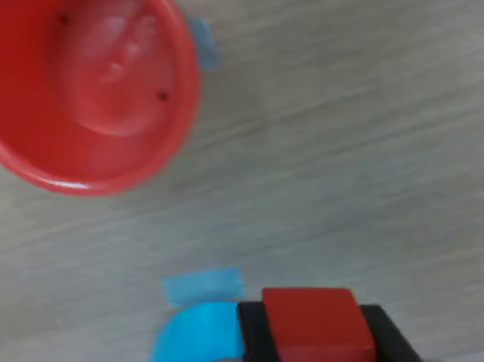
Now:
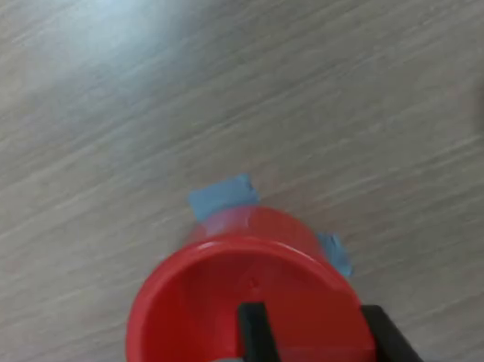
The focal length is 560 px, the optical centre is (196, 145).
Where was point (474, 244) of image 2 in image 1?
[341, 46]
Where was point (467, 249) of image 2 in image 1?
[334, 51]
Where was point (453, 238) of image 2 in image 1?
[322, 37]
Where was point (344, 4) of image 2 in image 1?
out of view
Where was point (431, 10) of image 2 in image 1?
out of view
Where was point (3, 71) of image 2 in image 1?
out of view
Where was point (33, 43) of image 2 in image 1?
out of view
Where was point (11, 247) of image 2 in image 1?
out of view
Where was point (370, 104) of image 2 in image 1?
out of view
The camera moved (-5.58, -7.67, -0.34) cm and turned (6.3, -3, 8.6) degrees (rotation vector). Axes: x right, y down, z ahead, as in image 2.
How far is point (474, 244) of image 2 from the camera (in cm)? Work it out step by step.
Same point in image 1: (341, 46)
Lens distortion: small
With the camera's turn undone = (341, 46) rotated by (-6.3, 3, -8.6) degrees = (358, 85)
Shift in y = 85 - 244 = -159 px
Pixels from centre = 85 - 145 = -60 px
Depth = (focal length * move down - pixels from centre * move ahead) / shift = (560 * (-7.67) - (-60) * (-0.34)) / (-159) = (-4295.2 - 20.4) / (-159) = -4315.6 / (-159) = 27.1 cm
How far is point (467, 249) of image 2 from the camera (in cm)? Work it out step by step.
Same point in image 1: (334, 51)
Lens distortion: small
With the camera's turn undone = (334, 51) rotated by (-6.3, 3, -8.6) degrees = (352, 91)
Shift in y = 91 - 249 = -158 px
Pixels from centre = 91 - 145 = -54 px
Depth = (focal length * move down - pixels from centre * move ahead) / shift = (560 * (-7.67) - (-54) * (-0.34)) / (-158) = (-4295.2 - 18.36) / (-158) = -4313.56 / (-158) = 27.3 cm
